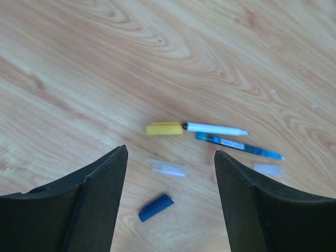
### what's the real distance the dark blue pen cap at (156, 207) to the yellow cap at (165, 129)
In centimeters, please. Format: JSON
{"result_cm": 9}

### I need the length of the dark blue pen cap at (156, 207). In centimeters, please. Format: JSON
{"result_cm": 4}

